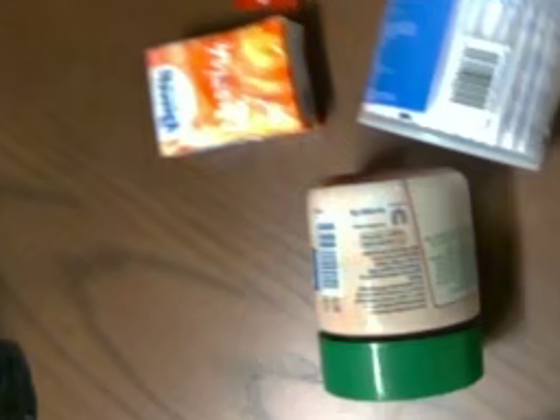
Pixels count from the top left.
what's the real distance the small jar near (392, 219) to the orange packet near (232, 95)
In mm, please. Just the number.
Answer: 106
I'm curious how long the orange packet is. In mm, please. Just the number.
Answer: 75
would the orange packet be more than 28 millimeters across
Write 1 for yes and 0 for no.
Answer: 1
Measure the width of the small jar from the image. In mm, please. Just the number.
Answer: 63
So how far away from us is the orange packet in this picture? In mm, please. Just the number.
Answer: 322
